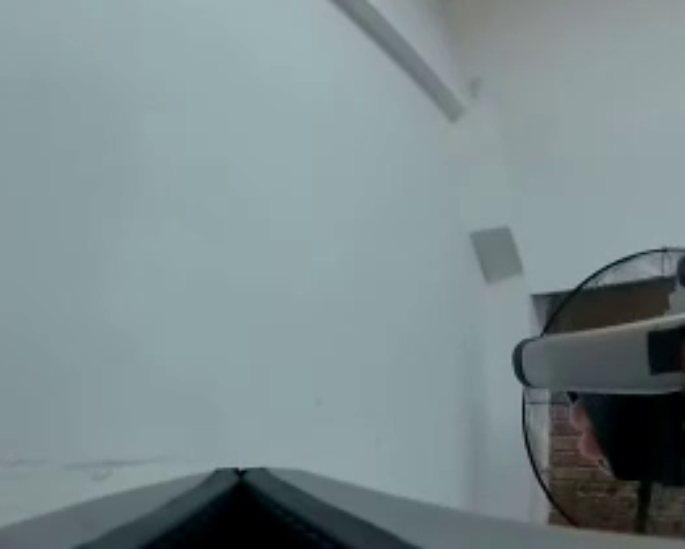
Input: What's the depth of the point at (208, 303) in this frame? Use centimetres. Round it.
Output: Approx. 52 centimetres
Input: How much further away from here is the point at (591, 261) than the point at (255, 200)? Use centimetres. Round it.
Output: Approx. 75 centimetres
Input: Which is closest to the camera between the point at (219, 266) and the point at (145, 214)?
Output: The point at (145, 214)
Input: is the camera less than 60 centimetres away from the point at (555, 442)
True or false?
Output: False
Input: Give the depth of the point at (245, 224) relative to the camera. Use centimetres. Round it.
Output: Approx. 60 centimetres
Input: Please estimate how far the point at (245, 224) lies from the point at (145, 214). Use centimetres. Round it.
Output: Approx. 17 centimetres
Input: How far is it from the point at (255, 200) over to the point at (208, 303)? Use centimetres. Round it.
Output: Approx. 20 centimetres
